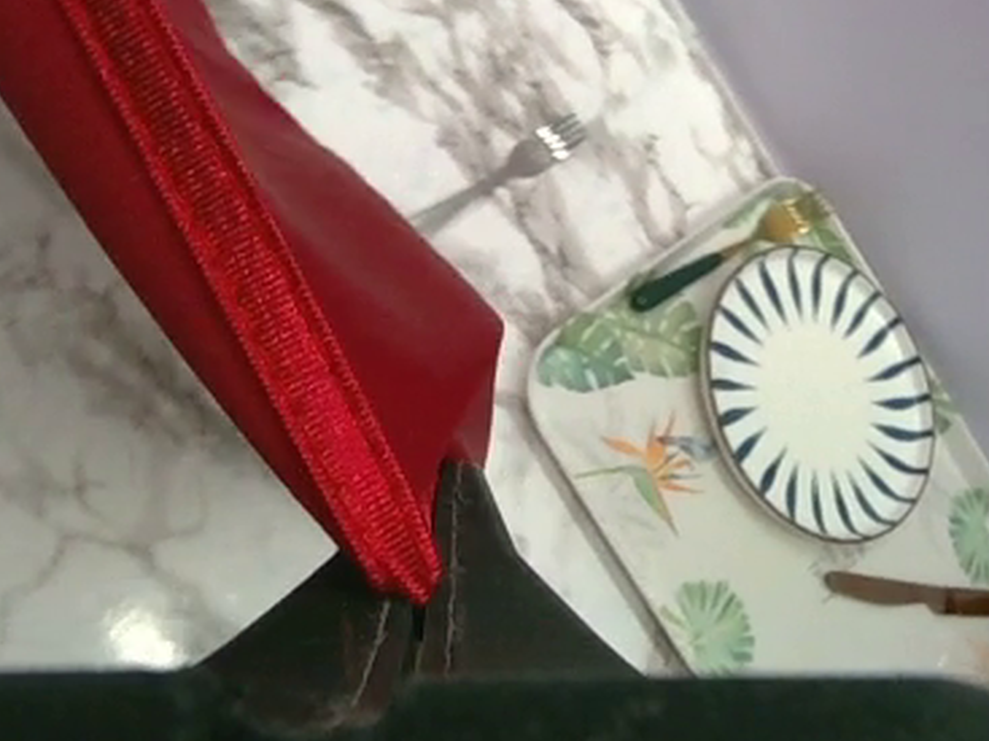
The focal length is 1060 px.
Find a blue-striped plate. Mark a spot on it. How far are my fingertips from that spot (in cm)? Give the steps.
Where the fingertips would meet: pixel (438, 485), depth ≈ 14.9 cm
Blue-striped plate: pixel (817, 381), depth ≈ 71.9 cm
Forward = object depth - fingertip depth = 71.9 - 14.9 = 57.0 cm
Right of the fingertips ≈ 23.5 cm
Down from the fingertips ≈ 0.5 cm
Total distance = √(forward² + right² + down²) = √(57.0² + 23.5² + 0.5²) = 61.7 cm
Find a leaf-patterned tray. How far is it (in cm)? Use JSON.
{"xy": [728, 580], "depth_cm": 65.2}
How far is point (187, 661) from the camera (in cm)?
50.3
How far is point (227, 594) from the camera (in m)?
0.520
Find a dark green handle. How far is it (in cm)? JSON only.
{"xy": [685, 273], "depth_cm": 69.1}
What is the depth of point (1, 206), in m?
0.515
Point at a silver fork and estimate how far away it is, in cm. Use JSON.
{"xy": [556, 138], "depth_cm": 68.1}
